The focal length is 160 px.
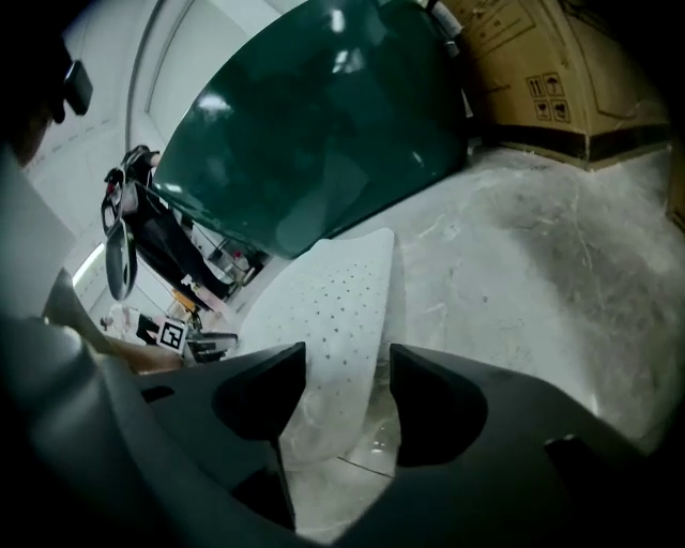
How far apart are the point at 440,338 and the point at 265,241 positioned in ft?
1.852

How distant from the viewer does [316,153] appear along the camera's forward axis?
334mm

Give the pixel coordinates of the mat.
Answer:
(333,301)

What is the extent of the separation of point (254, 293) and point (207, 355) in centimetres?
38.7

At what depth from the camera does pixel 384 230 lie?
344mm

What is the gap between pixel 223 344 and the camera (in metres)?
0.308

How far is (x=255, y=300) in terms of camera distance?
57.6cm

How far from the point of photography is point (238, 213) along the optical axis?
17.64 inches

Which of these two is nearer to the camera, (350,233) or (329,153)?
(329,153)

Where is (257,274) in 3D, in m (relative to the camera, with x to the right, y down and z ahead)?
(-0.516, 0.045, 0.893)

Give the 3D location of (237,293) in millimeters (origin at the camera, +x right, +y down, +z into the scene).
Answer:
(-675, 168, 904)

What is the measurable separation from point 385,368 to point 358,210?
39.6 centimetres

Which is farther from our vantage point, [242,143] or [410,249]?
[242,143]

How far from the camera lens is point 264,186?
0.390 m

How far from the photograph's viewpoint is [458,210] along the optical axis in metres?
0.256

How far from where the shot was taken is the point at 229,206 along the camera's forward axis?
427mm

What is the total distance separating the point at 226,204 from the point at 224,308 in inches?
16.58

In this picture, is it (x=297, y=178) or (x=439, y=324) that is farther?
(x=297, y=178)
